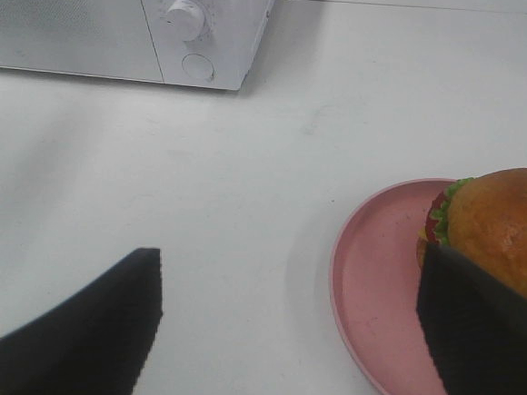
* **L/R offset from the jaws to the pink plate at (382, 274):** Right by 8.1 centimetres.
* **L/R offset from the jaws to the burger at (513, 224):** Right by 14.3 centimetres.
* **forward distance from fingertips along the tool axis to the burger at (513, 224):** 15.1 centimetres.
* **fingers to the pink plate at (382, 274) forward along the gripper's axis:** 22.1 centimetres.
